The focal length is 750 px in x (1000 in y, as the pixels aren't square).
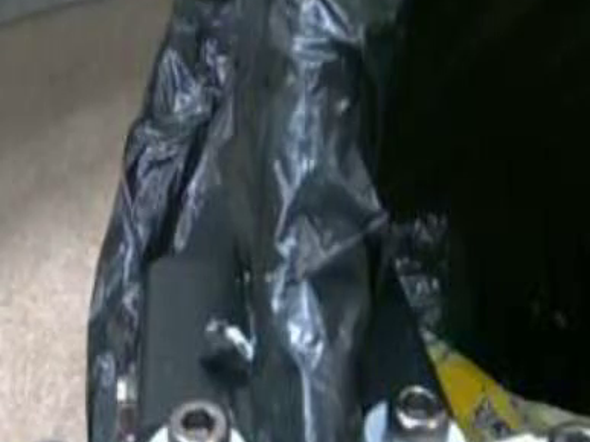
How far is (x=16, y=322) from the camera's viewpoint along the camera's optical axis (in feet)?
1.521

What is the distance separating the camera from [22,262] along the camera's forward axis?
487 millimetres

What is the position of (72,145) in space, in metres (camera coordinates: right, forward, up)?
(-0.171, 0.551, 0.044)

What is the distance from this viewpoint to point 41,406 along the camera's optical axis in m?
0.432

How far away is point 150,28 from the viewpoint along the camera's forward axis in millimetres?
626

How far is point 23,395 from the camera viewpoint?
1.432 ft

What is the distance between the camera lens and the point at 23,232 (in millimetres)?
503

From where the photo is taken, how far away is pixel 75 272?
48.4 cm

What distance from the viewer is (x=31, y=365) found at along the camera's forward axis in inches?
17.55

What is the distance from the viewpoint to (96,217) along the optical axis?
514 mm
